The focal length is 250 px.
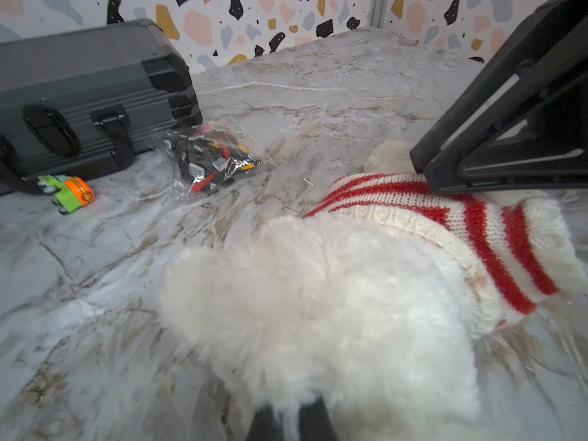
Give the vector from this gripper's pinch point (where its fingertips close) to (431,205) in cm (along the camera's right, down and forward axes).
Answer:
(7.5, -6.2, 4.0)

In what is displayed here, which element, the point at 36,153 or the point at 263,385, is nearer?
the point at 263,385

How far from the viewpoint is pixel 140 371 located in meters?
0.180

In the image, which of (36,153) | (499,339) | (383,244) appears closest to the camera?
(383,244)

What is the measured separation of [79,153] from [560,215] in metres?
0.432

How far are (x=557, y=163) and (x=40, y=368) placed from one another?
1.126ft

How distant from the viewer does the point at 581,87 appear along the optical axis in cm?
10.6

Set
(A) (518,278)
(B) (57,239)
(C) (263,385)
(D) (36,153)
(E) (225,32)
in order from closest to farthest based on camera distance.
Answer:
(C) (263,385), (A) (518,278), (B) (57,239), (D) (36,153), (E) (225,32)

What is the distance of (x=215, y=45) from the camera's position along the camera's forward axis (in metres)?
0.559

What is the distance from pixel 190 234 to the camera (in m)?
0.260

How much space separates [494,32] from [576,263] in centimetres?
65.5

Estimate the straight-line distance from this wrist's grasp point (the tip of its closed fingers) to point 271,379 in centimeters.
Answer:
2.9

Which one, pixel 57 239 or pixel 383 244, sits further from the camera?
pixel 57 239

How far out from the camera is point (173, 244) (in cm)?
25.3

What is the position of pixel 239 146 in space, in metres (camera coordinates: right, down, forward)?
(-0.070, -0.086, 0.317)

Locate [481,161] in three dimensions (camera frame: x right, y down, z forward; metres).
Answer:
(0.089, -0.026, 0.121)

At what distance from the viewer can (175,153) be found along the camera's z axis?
0.953 ft

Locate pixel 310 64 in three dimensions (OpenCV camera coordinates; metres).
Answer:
(0.034, -0.307, 0.540)

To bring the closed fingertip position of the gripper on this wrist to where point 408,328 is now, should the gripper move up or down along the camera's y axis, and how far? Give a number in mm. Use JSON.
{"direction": "up", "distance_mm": 21}

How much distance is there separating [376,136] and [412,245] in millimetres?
295

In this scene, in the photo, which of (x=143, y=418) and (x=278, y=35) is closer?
(x=143, y=418)

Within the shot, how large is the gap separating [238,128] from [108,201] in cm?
19.8

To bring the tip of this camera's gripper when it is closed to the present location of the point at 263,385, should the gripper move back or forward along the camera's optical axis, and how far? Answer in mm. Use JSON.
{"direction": "back", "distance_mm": 26}

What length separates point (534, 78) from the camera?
9.8 cm

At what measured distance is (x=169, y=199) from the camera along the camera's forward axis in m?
0.294

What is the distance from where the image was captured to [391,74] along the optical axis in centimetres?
50.1

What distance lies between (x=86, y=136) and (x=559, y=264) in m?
0.429
